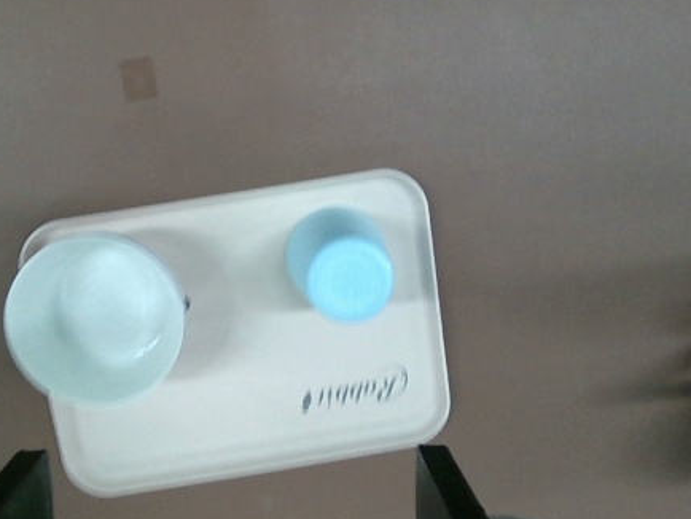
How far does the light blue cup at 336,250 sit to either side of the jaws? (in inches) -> Looks like 1.9 in to the right.
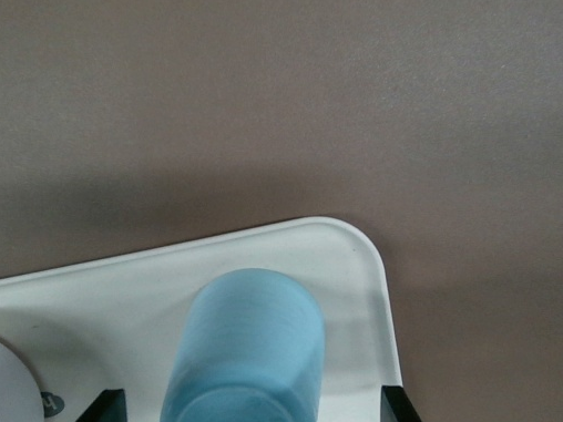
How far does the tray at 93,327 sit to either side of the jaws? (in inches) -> Looks like 3.6 in to the left.
